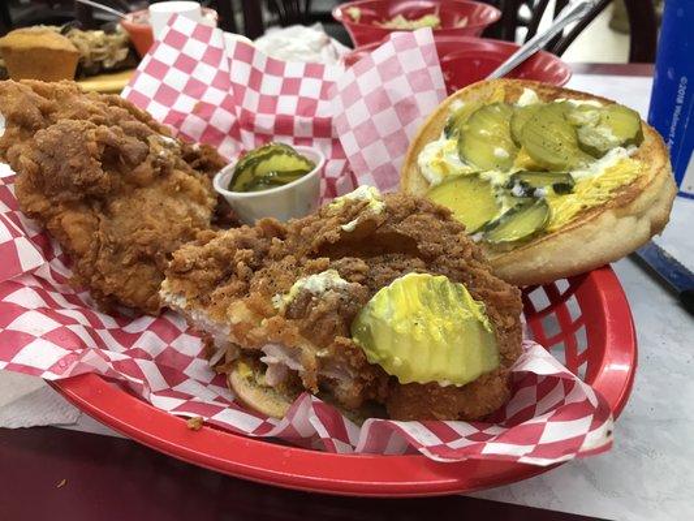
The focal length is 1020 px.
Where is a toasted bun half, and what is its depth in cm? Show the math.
Pixel: (591, 223)
Edge pixels: (417, 134), (651, 236)
Size in the image = √((651 - 417)² + (236 - 134)²) = 255 px
True size ≈ 11.1 cm
Depth = focal length · true size / size in the image = 1020 · 11.1 / 255 = 44.4 cm
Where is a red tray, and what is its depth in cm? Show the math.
Pixel: (396, 474)
Edge pixels: (80, 408), (634, 353)
Size in the image = √((634 - 80)² + (408 - 353)²) = 557 px
True size ≈ 19.9 cm
Depth = focal length · true size / size in the image = 1020 · 19.9 / 557 = 36.4 cm
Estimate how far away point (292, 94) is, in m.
0.614
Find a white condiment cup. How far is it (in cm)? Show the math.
Pixel: (275, 197)
Edge pixels: (228, 202), (319, 184)
Size in the image = √((319 - 228)² + (202 - 184)²) = 93 px
True size ≈ 4.8 cm
Depth = focal length · true size / size in the image = 1020 · 4.8 / 93 = 52.6 cm
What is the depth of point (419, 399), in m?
0.372
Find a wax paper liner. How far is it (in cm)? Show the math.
Pixel: (292, 100)
Edge pixels: (130, 82), (427, 113)
Size in the image = √((427 - 130)² + (113 - 82)²) = 299 px
True size ≈ 17.6 cm
Depth = focal length · true size / size in the image = 1020 · 17.6 / 299 = 60.0 cm
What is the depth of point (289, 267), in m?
0.395
